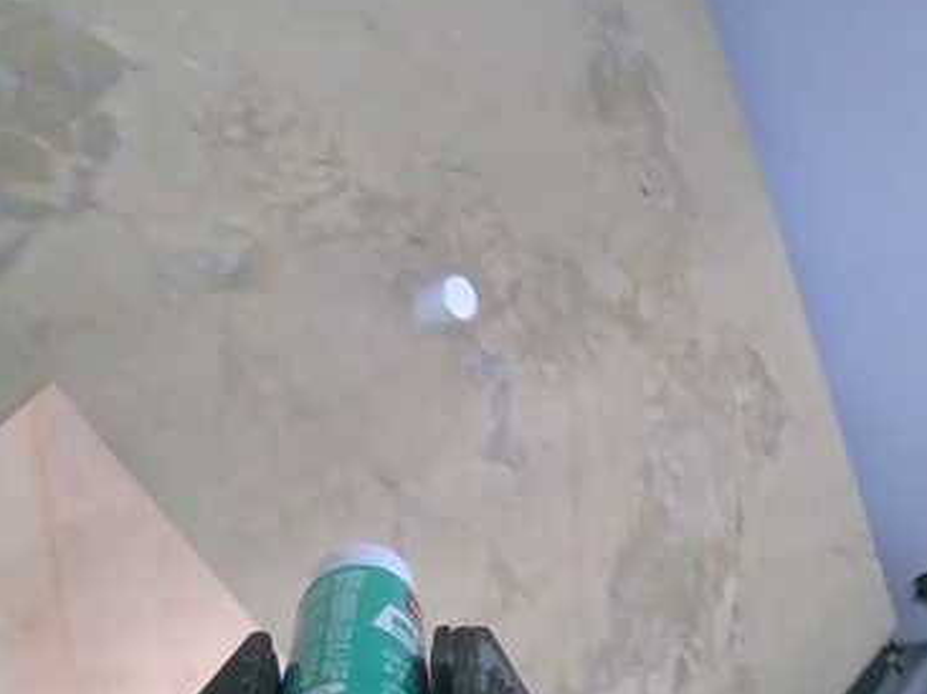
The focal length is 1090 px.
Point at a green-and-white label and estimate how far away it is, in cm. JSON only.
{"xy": [355, 626], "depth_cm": 14.1}
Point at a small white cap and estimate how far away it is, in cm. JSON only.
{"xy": [447, 305], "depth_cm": 48.9}
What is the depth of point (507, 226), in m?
0.532
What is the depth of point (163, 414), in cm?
37.6
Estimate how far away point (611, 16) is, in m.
0.638
